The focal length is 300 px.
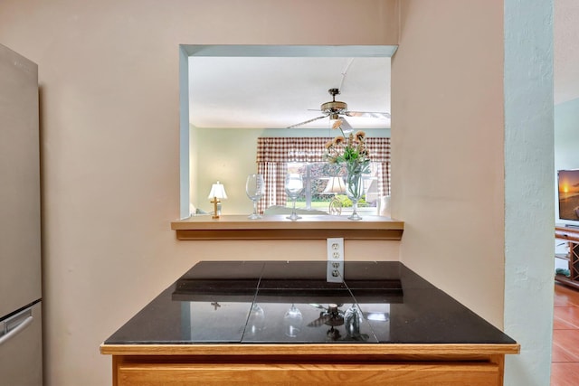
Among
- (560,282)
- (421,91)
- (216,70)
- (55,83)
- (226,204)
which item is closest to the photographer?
(421,91)

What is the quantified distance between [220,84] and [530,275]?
3.06m

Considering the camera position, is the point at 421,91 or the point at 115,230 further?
the point at 115,230

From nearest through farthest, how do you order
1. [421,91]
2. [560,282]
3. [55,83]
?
1. [421,91]
2. [55,83]
3. [560,282]

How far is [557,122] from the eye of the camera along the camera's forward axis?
145 inches

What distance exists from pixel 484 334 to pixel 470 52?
2.26 feet

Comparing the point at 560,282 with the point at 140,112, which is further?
the point at 560,282

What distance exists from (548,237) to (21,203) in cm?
168

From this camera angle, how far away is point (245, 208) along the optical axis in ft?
18.6

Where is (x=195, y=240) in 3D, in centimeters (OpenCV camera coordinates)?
(-41, 21, 131)

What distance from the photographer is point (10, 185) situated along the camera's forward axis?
109cm

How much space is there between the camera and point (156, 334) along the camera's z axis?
0.63 metres

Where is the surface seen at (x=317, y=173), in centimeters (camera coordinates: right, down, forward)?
(14, -10, 147)

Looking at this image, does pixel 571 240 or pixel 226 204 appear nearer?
pixel 571 240

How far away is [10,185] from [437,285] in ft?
5.05

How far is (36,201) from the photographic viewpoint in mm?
1220

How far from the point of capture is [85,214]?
4.27 feet

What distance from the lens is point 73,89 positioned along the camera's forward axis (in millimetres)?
1293

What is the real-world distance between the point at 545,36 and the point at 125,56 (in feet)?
4.78

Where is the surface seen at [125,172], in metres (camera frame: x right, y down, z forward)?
(-0.72, -0.09, 1.29)

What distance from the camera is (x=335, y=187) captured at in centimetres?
151

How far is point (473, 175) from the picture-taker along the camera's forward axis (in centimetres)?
77

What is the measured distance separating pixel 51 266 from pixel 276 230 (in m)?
1.00
